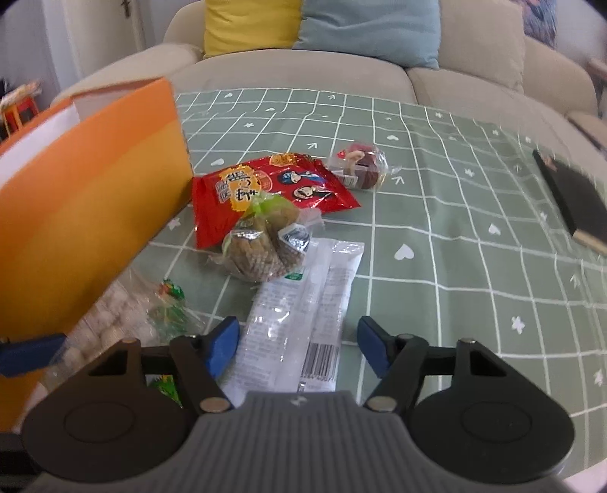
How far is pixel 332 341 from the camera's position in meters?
0.147

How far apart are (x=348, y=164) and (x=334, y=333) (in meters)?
0.145

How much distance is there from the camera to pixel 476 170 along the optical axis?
28.1 cm

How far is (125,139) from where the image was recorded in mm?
156

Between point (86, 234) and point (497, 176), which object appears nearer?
point (86, 234)

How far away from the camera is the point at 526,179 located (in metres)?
0.275

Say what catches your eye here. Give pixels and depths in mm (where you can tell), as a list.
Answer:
- red bag [273, 189]
- blue cushion [372, 27]: 598 mm
- long white packet [303, 303]: 163 mm
- beige sofa [474, 49]: 592 mm
- small wrapped brown cake [360, 167]: 229 mm
- yellow cushion [250, 22]: 711 mm

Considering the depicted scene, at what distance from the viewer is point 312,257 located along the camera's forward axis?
18.4cm

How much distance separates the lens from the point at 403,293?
178mm

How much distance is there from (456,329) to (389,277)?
0.058m

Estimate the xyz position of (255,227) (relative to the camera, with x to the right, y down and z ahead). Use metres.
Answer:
(-0.023, -0.015, 0.148)

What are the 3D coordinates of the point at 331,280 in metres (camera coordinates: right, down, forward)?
(0.019, 0.015, 0.173)

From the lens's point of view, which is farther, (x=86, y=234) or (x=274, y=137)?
(x=274, y=137)

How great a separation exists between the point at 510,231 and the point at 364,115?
271 mm

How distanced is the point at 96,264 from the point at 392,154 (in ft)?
1.006

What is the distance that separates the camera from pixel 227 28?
730 mm

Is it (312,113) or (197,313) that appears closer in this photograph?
(197,313)

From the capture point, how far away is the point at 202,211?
205mm
